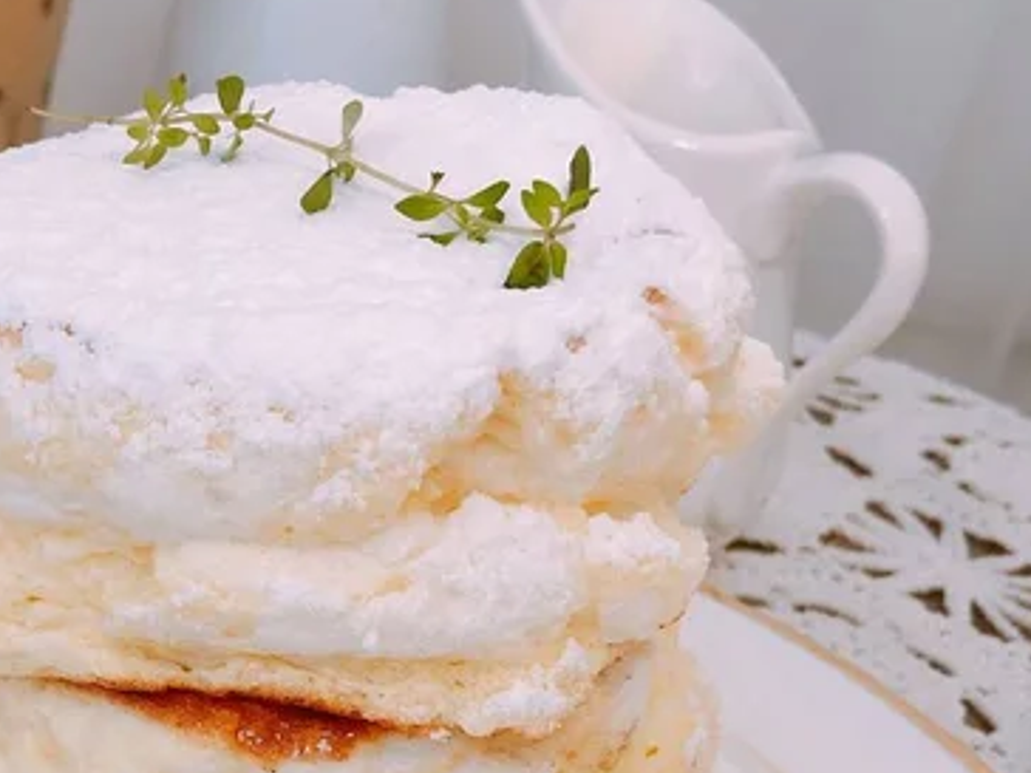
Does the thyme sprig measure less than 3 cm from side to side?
yes
